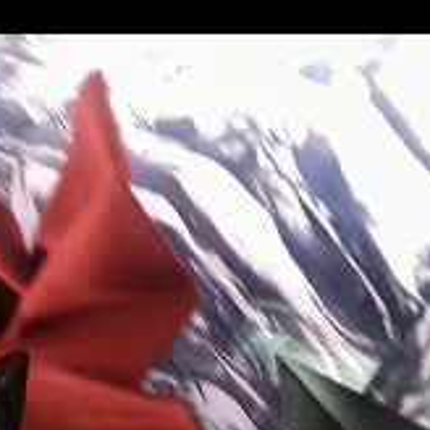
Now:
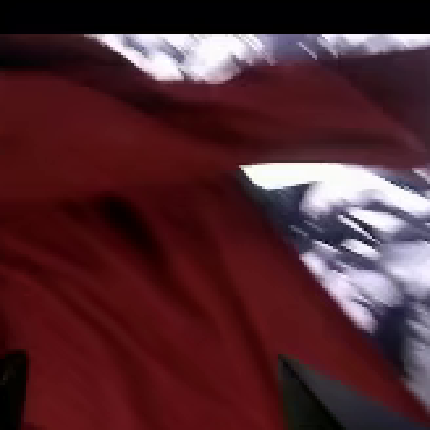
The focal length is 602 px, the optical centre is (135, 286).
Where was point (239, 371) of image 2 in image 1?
out of view
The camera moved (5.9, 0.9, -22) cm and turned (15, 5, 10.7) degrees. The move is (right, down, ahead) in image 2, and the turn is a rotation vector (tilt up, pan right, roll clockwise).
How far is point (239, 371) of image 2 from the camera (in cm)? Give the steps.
Match in image 1: out of view, so can't triangulate
Depth ≈ 34.1 cm
